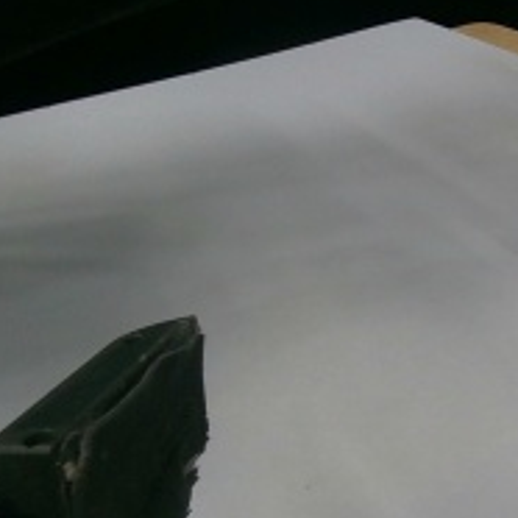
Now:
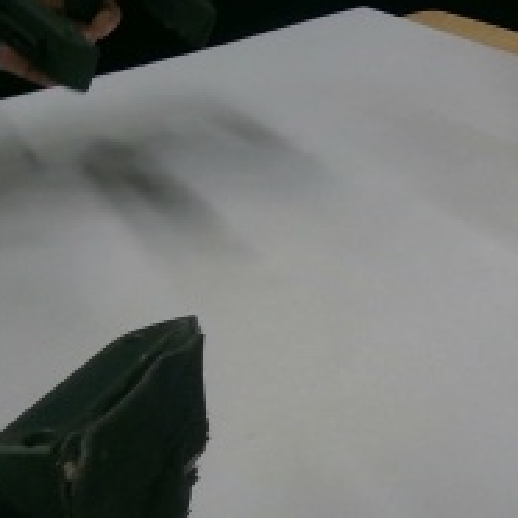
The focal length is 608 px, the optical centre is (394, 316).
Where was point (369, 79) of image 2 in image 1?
[422, 96]
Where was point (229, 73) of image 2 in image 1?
[280, 84]
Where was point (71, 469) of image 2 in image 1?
on the gripper
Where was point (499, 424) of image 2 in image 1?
out of view
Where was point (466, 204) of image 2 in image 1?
out of view
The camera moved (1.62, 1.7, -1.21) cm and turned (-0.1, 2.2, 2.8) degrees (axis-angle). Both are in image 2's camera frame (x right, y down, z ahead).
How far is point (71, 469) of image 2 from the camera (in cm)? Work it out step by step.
Same point in image 1: it moves with the camera, so can't triangulate
Depth by eye: about 6.1 cm
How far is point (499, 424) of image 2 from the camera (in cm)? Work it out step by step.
Same point in image 1: out of view, so can't triangulate
Depth by eye: about 22.1 cm
